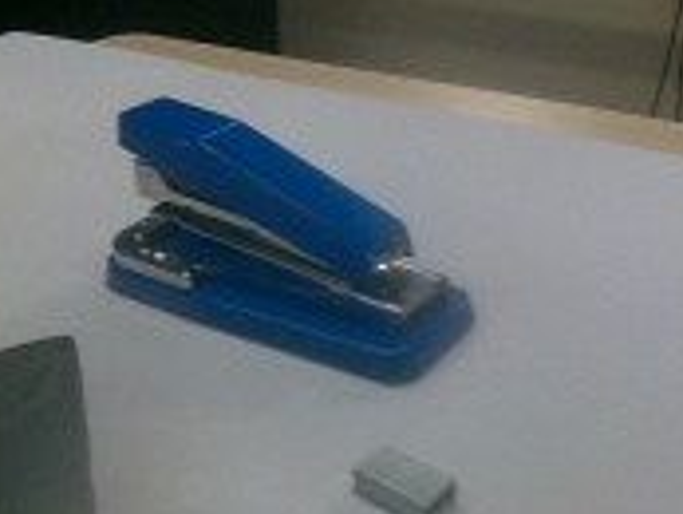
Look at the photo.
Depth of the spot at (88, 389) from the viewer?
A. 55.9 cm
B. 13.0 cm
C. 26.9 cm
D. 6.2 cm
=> C
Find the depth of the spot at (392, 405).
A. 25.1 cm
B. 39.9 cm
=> A
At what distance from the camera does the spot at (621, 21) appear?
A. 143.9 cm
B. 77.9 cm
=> A
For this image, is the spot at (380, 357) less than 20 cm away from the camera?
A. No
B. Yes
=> A
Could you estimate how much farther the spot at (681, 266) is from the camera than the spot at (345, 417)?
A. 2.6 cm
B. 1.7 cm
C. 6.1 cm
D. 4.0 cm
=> C
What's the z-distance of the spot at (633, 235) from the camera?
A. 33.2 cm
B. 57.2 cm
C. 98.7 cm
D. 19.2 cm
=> A
